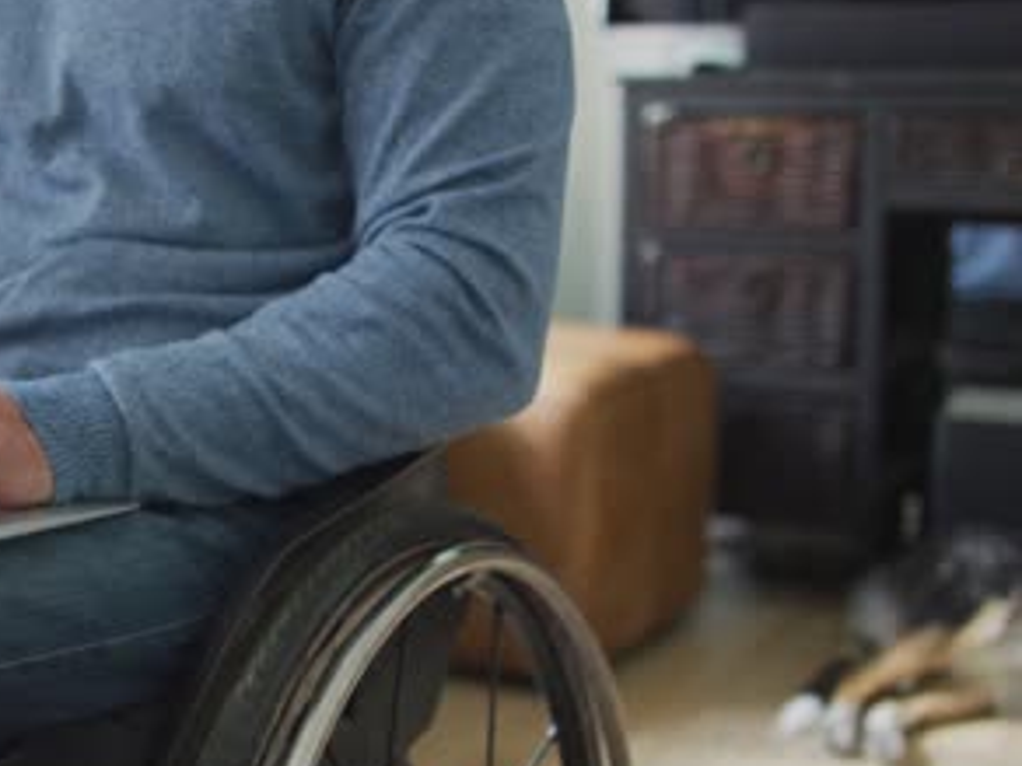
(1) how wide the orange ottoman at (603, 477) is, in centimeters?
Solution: Something like 36.0cm.
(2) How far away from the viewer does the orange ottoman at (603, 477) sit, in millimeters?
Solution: Depth: 3821mm.
